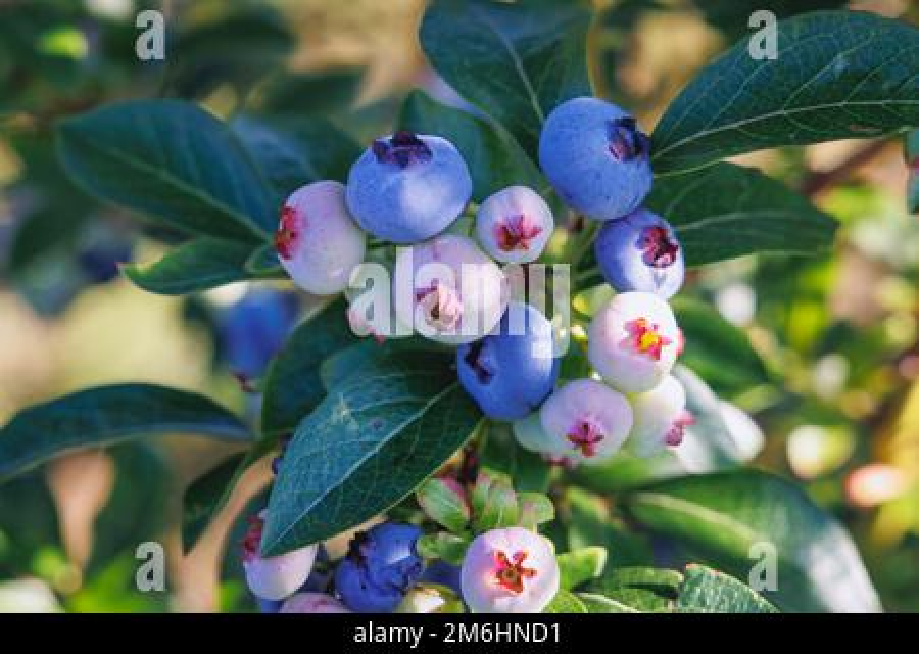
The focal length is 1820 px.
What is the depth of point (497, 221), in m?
0.216
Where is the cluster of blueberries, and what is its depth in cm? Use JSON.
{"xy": [501, 352], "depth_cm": 22.0}
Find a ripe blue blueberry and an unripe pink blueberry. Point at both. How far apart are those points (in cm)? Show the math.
Ripe blue blueberry: at (595, 158), depth ~ 21.9 cm
Unripe pink blueberry: at (319, 238), depth ~ 21.9 cm
Difference in the image plane ~ 3.5 cm
Depth difference = 21.9 - 21.9 = 0.0 cm
Distance = sqrt(difference in the image plane**2 + depth difference**2) = sqrt(3.5**2 + 0.0**2) = 3.5 cm
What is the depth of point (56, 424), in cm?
26.4
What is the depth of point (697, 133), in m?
0.231
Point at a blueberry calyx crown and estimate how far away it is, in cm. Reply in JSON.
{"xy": [401, 150], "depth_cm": 21.4}
